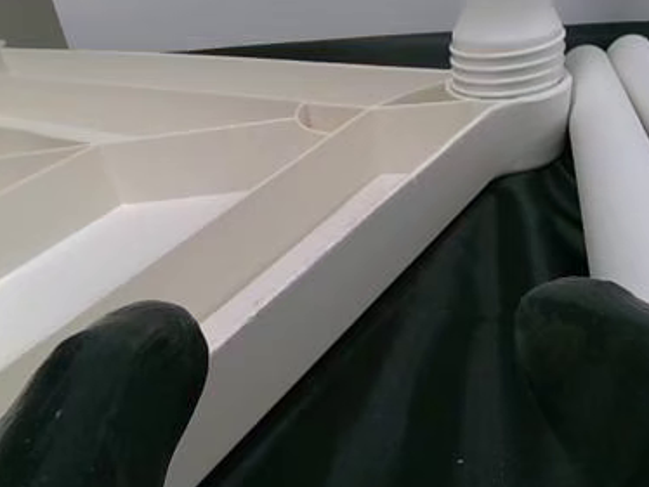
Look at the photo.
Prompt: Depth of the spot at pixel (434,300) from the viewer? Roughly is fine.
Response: Roughly 22 cm.

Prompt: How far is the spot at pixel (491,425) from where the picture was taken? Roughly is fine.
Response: 17 cm, roughly.

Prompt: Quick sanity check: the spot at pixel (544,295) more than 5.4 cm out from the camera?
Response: Yes.

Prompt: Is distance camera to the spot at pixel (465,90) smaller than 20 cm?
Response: No.

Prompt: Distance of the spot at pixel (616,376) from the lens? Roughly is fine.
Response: Maybe 8 cm.

